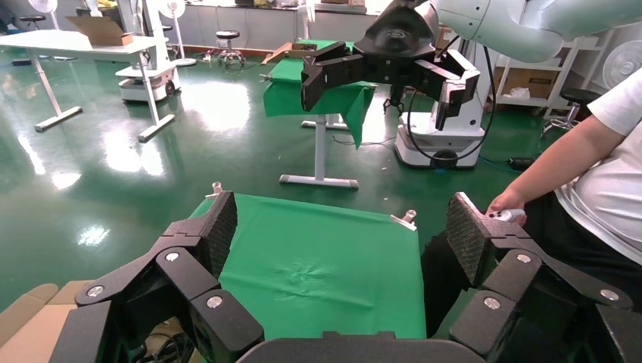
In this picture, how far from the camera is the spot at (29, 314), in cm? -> About 60.8 cm
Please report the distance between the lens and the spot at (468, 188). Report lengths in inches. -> About 92.5 in
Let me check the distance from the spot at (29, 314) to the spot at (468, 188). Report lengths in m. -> About 2.368 m
